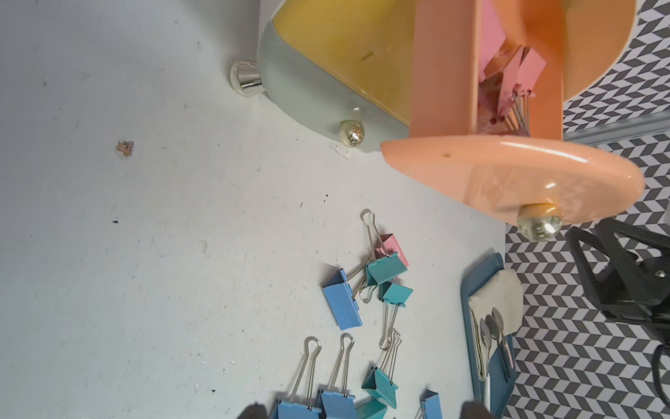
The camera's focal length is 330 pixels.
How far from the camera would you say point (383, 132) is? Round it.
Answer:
0.29 metres
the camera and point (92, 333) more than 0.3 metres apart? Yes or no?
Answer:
no
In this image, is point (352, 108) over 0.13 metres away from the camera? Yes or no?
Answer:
yes
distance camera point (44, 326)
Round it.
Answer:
0.18 metres
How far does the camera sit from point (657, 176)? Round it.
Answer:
0.69 metres
